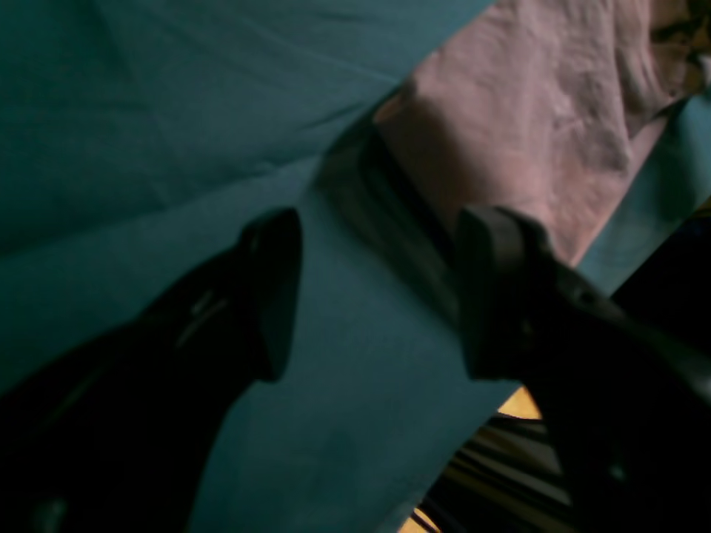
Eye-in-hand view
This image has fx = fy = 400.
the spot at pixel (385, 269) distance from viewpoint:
7.7 in.
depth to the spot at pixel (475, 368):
3.7 in.
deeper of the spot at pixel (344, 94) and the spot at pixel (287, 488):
The spot at pixel (344, 94).
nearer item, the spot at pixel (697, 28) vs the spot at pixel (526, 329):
The spot at pixel (526, 329).
